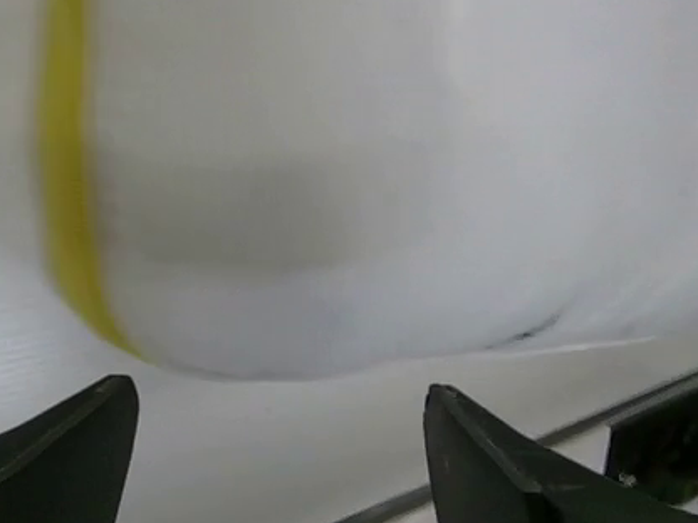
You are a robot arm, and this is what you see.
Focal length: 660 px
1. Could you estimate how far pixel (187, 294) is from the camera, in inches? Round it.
11 inches
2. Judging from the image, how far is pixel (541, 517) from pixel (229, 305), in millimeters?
215 millimeters
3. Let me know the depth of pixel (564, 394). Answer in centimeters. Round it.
42 centimeters
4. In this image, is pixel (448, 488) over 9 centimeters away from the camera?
yes
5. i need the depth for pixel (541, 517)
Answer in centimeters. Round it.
8 centimeters
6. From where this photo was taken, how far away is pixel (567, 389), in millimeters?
425 millimeters
